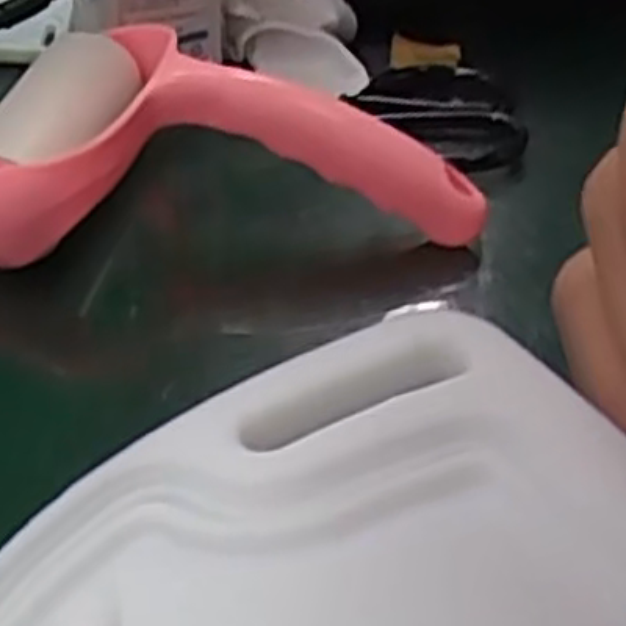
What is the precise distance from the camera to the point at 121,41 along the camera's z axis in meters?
0.403

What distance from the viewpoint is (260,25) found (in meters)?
0.457

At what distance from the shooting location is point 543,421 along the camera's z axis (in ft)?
0.371

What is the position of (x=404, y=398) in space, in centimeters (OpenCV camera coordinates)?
(0.9, 0.9, 11.4)

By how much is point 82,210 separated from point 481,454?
249 mm

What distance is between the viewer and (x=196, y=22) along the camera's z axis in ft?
1.416

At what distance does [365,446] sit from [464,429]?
10 mm

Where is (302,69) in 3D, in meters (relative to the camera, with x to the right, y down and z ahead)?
(-0.005, -0.104, 0.459)

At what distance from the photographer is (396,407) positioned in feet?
0.370

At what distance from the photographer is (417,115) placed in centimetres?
44.0

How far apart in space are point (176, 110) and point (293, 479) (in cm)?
26.3

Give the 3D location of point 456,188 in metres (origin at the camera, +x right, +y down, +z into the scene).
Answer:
(0.048, -0.042, 0.368)

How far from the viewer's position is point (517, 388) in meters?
0.116

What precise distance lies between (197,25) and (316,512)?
14.22 inches

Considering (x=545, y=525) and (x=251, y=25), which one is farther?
(x=251, y=25)

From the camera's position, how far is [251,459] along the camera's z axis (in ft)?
0.353

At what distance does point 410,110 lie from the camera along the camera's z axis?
44.1 centimetres

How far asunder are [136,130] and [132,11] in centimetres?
9.8

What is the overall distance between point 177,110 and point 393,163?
7.5 cm
